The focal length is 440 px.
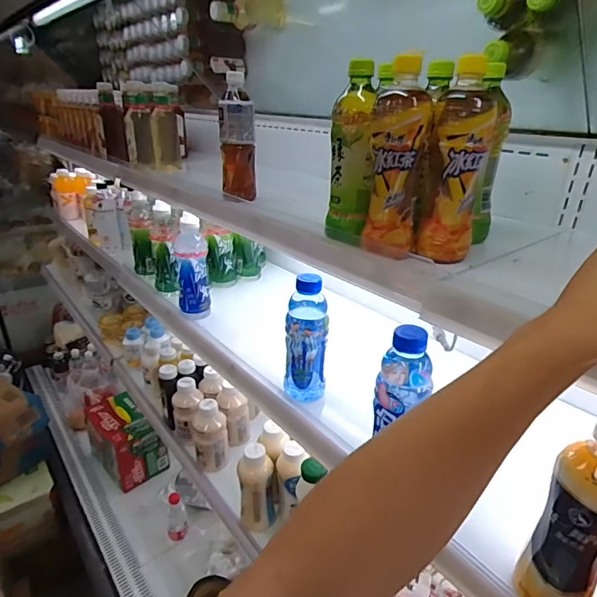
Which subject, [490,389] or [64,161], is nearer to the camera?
[490,389]

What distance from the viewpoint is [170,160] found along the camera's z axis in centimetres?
115.0

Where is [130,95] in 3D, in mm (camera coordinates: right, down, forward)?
(-393, -473, 1030)

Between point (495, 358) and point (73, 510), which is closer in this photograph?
point (495, 358)

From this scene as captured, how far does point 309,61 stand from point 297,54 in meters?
0.037

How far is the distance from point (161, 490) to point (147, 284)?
0.660 m

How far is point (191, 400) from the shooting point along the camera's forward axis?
0.962 m

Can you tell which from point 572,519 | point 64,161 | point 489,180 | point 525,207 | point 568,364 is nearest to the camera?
point 568,364

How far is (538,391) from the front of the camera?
0.261 m

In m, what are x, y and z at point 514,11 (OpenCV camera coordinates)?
(0.307, -0.407, 0.630)

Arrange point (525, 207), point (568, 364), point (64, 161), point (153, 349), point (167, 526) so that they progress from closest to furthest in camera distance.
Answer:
point (568, 364), point (525, 207), point (153, 349), point (167, 526), point (64, 161)

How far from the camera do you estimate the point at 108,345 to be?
1.301 metres

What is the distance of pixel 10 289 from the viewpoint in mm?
2038

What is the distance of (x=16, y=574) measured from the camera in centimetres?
135.2

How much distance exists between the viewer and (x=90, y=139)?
132.9cm

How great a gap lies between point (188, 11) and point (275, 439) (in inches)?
46.76

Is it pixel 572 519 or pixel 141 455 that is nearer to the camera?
pixel 572 519

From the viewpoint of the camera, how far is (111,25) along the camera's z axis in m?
1.644

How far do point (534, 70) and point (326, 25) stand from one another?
2.467 feet

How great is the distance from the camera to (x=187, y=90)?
154.2 centimetres

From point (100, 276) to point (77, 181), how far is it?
474 millimetres

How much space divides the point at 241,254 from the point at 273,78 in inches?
20.04

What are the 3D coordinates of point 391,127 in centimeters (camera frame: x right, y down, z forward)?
(10.0, -18.5, 47.7)
